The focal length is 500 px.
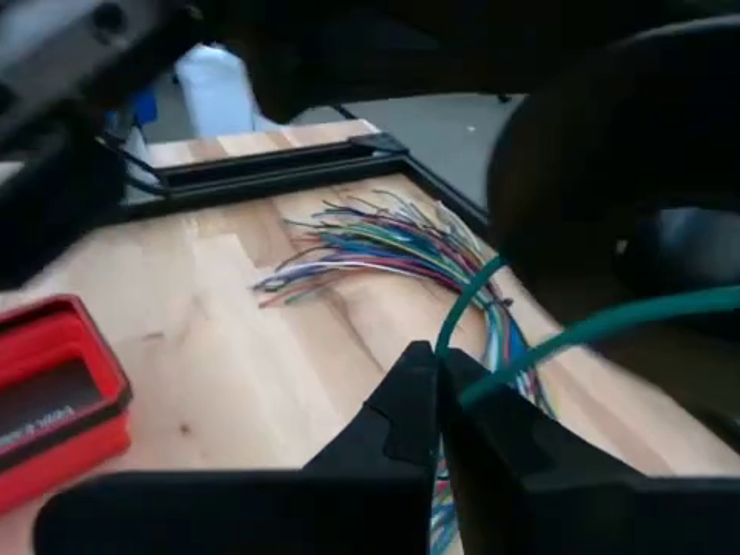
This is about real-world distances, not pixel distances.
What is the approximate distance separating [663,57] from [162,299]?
1.355 ft

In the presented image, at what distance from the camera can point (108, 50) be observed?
8.5cm

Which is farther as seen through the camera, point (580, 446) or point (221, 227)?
point (221, 227)

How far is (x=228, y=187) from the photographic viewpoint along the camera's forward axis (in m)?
0.540

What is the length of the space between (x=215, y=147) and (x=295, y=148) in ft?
0.373

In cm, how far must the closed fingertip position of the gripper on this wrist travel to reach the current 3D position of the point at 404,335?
29.3

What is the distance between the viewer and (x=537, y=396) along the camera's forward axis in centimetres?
33.3

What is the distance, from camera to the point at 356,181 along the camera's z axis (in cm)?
60.3

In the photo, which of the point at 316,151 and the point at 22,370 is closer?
the point at 22,370

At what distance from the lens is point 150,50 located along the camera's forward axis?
0.091m

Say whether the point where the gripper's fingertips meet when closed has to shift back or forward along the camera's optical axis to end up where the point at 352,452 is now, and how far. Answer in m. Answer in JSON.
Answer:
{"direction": "back", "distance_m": 0.047}

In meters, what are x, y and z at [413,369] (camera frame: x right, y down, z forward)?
(0.008, 0.016, 0.089)

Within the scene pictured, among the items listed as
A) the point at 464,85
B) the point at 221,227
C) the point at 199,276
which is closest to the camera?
the point at 464,85

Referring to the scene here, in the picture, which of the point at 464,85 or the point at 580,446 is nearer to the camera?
the point at 580,446

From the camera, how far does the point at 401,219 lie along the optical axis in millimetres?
515

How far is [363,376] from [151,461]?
144mm

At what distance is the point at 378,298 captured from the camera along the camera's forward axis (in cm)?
43.3

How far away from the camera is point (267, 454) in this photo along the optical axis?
309 mm

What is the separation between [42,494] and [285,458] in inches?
5.24

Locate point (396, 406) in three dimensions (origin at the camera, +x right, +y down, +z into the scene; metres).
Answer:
(0.004, 0.019, 0.075)

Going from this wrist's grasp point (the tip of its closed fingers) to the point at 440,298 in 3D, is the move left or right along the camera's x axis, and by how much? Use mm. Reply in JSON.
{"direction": "right", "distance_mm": 47}

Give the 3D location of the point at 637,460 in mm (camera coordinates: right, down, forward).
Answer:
(175, 119, 316)

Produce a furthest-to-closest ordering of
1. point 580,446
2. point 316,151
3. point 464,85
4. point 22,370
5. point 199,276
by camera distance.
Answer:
point 316,151
point 199,276
point 22,370
point 464,85
point 580,446

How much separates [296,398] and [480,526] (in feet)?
0.932

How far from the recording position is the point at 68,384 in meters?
0.334

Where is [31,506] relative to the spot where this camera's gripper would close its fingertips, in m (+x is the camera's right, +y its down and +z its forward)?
(-0.200, 0.106, 0.169)

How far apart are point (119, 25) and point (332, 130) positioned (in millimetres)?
652
